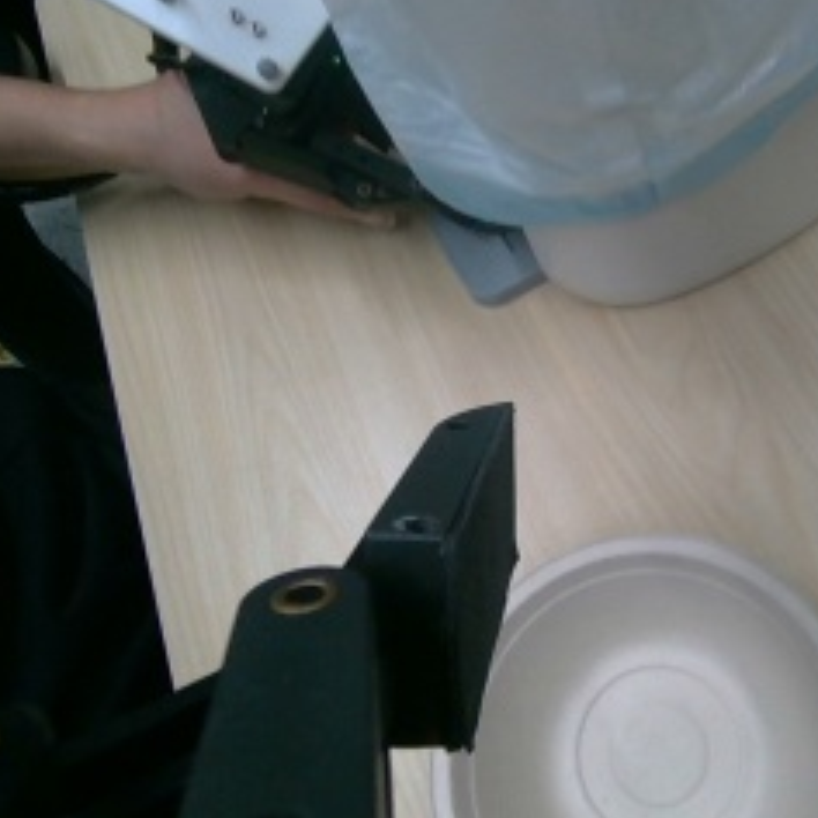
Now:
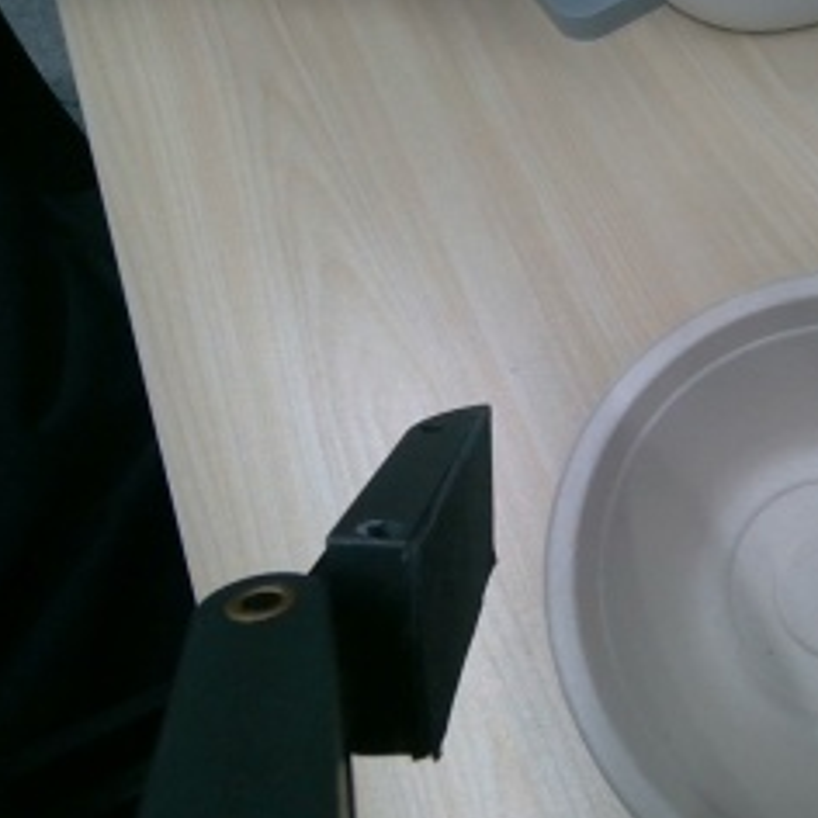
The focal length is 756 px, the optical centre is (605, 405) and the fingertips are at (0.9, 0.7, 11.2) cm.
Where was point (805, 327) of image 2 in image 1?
[647, 562]
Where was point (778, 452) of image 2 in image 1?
[617, 646]
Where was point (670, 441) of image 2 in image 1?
[539, 640]
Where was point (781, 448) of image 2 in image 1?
[620, 643]
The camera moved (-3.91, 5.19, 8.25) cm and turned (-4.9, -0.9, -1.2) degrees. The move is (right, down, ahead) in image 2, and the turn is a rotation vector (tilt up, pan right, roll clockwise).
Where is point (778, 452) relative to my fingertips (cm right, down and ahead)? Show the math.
In image 1: (617, 646)
Lens distortion: small
Without the rotation = (617, 646) rotated by (4.9, 0.9, 1.2) degrees = (624, 577)
Parallax in x = 624 − 778 = -154 px
Pixels from centre = 624 − 605 = 19 px
Depth = (focal length × move right − pixels from centre × move ahead) / parallax = (756 × (-3.91) − 19 × 8.25) / (-154) = (-2955.96 − 156.75) / (-154) = -3112.71 / (-154) = 20.2 cm
Right of the camera = (x − centre x) × depth / focal length = (778 − 605) × 20.2 / 756 = 4.6 cm
Down from the camera = (y − centre y) × depth / focal length = (452 − 405) × 20.2 / 756 = 1.3 cm
Offset = (right, down, depth) − fingertips = (4.6, 1.3, 20.2) − (0.9, 0.7, 11.2) = (3.7, 0.6, 9.0) cm
Between the fingers? no
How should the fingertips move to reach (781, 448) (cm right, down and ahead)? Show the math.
In image 1: (620, 643)
Lens distortion: small
Without the rotation = (620, 643) rotated by (4.9, 0.9, 1.2) degrees = (627, 574)
Parallax in x = 627 − 781 = -154 px
Pixels from centre = 627 − 605 = 22 px
Depth = (focal length × move right − pixels from centre × move ahead) / parallax = (756 × (-3.91) − 22 × 8.25) / (-154) = (-2955.96 − 181.5) / (-154) = -3137.46 / (-154) = 20.4 cm
Right of the camera = (x − centre x) × depth / focal length = (781 − 605) × 20.4 / 756 = 4.7 cm
Down from the camera = (y − centre y) × depth / focal length = (448 − 405) × 20.4 / 756 = 1.2 cm
Offset = (right, down, depth) − fingertips = (4.7, 1.2, 20.4) − (0.9, 0.7, 11.2) = (3.8, 0.5, 9.2) cm
Between the fingers? no
